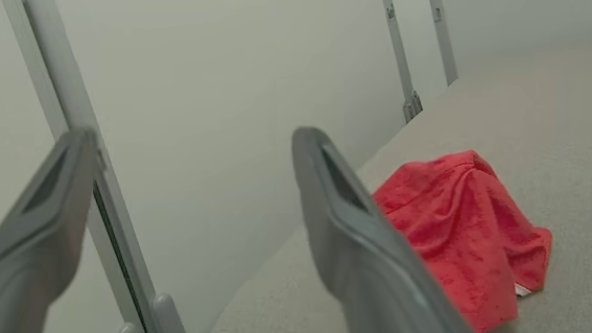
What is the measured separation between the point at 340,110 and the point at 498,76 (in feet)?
1.313

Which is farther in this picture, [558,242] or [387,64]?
[387,64]

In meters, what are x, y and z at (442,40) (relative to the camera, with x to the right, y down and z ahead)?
(0.367, -0.323, 1.338)

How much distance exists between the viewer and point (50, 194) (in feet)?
0.268

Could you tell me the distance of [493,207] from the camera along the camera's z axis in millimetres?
462

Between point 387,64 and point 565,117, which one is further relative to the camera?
point 387,64

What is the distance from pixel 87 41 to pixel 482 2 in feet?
3.066

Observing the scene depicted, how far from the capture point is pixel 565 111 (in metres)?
0.778

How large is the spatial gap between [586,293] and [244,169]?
0.652m

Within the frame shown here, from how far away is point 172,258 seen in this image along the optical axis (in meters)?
0.861

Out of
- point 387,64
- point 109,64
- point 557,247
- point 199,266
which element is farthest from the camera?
point 387,64

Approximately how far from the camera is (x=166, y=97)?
0.837 metres

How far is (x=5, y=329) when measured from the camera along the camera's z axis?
2.55 inches

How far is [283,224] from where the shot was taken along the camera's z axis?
1112 millimetres

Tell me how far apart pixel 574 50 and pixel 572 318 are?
28.81 inches

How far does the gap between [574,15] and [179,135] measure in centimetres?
88.4

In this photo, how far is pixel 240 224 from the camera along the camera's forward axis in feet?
3.296

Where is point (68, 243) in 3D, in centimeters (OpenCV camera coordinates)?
(-3.7, 1.3, 8.1)

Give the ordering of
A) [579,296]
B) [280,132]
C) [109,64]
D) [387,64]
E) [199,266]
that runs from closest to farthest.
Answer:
[579,296]
[109,64]
[199,266]
[280,132]
[387,64]

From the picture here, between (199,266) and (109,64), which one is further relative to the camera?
(199,266)

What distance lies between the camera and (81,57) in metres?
0.700

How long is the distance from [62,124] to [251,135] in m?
0.418

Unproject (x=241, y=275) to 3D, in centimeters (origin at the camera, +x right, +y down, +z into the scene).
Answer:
(-10.6, 20.7, 100.9)
